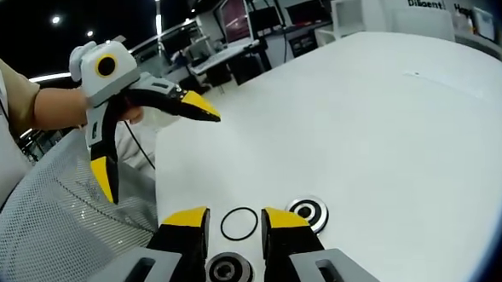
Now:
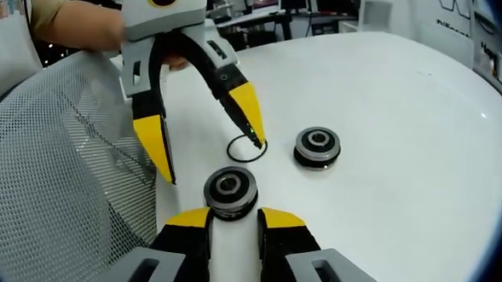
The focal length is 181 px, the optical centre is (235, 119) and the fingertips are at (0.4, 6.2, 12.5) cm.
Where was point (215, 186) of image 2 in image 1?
[213, 272]
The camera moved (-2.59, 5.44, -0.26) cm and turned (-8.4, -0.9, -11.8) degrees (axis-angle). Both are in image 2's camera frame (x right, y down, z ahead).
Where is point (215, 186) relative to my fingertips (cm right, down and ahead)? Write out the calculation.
Match in image 1: (213, 272)
Lens distortion: too large to triangulate
Estimated depth ≈ 13.1 cm
Right of the camera ≈ -1.6 cm
Down from the camera ≈ 5.1 cm
From the fingertips = (right, down, depth) - fingertips = (-1.6, 5.1, 13.1) - (0.4, 6.2, 12.5) = (-2.0, -1.1, 0.6) cm
Is that point where the fingertips would close? maybe
